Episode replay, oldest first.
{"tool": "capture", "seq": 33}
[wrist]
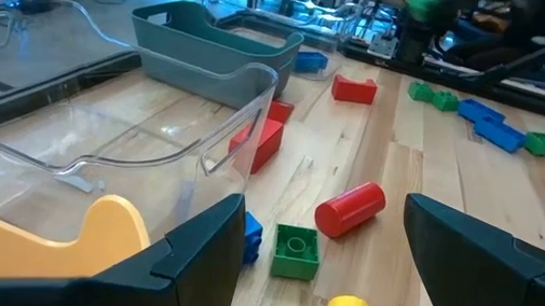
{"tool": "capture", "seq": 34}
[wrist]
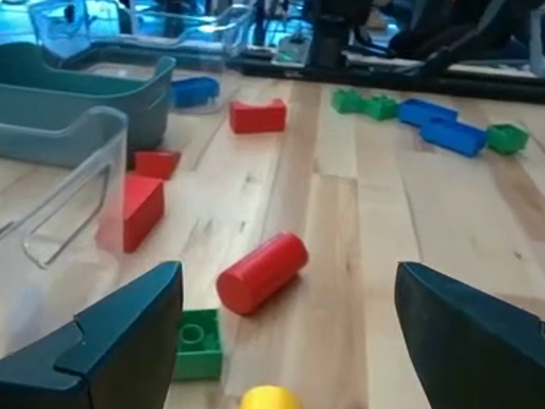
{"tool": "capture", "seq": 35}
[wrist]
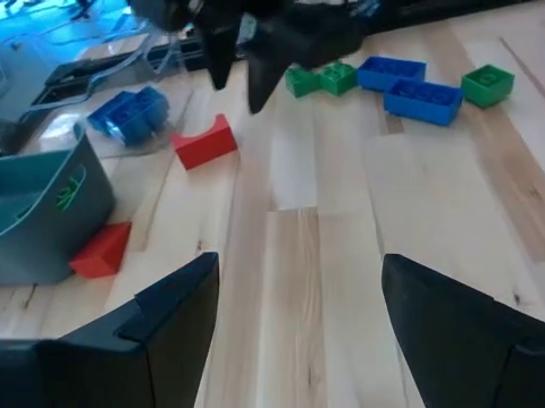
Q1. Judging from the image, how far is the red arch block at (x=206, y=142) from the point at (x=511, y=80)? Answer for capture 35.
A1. 29.5 centimetres.

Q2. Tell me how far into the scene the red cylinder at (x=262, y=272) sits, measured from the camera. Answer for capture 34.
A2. 28.4 centimetres.

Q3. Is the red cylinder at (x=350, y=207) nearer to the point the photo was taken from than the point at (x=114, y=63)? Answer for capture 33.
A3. Yes.

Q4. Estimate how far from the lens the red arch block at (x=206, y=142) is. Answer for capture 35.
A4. 37.9 centimetres.

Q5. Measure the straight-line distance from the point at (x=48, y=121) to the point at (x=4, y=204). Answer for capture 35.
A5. 18.2 centimetres.

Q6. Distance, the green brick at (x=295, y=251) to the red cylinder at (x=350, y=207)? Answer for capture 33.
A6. 6.5 centimetres.

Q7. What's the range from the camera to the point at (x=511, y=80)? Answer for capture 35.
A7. 33.7 centimetres.

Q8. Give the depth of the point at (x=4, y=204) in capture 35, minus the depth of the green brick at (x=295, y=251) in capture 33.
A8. 17.9 centimetres.

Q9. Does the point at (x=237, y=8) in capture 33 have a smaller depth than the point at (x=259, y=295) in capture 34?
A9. No.

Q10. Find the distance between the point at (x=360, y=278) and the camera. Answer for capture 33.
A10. 25.1 centimetres.

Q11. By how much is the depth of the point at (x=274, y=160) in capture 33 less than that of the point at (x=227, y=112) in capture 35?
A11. 9.1 centimetres.

